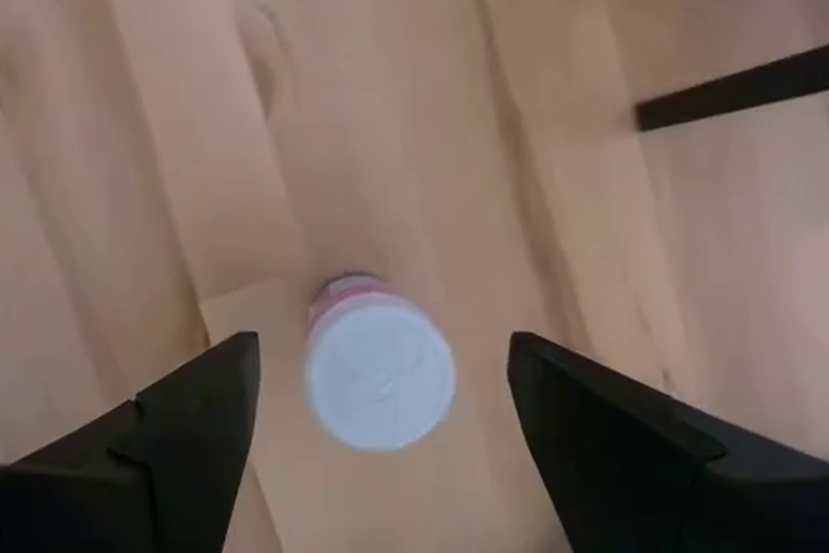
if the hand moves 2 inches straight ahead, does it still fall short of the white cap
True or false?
false

